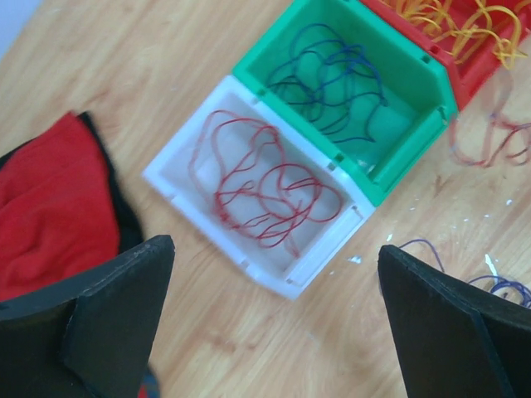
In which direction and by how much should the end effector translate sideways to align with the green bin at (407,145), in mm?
right: 120 mm
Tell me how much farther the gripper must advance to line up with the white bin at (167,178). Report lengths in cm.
14.2 cm
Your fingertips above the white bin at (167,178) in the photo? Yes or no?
no
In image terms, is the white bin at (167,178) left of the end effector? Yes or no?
yes
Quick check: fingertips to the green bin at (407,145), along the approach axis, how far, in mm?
176 mm
